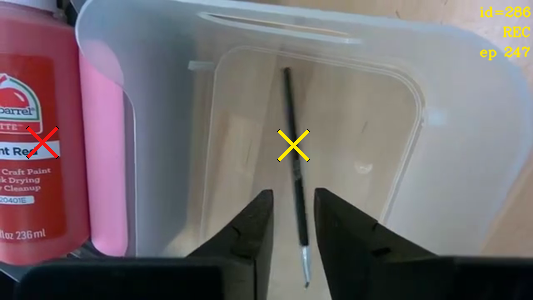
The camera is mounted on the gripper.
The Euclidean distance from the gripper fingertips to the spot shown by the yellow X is 0.057 metres.
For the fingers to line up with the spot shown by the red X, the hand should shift 0.128 metres to the left.
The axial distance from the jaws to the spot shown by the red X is 0.035 metres.
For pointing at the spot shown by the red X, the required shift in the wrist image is up.
